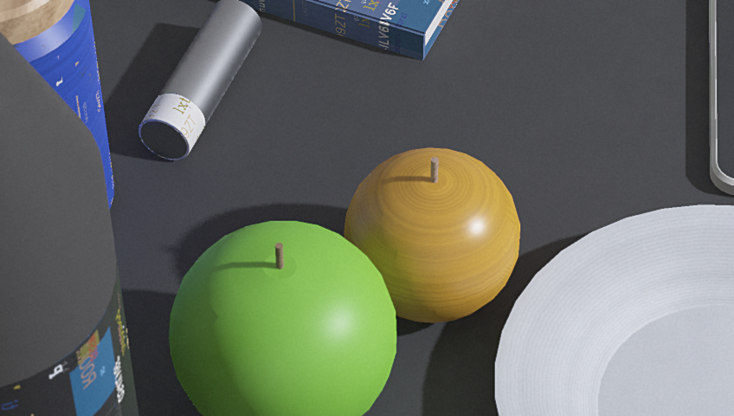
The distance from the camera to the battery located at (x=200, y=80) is 0.781 meters.
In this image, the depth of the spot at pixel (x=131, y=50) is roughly 0.820 meters.
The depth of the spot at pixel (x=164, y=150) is 0.778 meters.
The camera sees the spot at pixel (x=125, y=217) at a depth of 0.762 meters.
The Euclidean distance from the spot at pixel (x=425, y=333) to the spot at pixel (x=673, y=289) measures 0.089 meters.
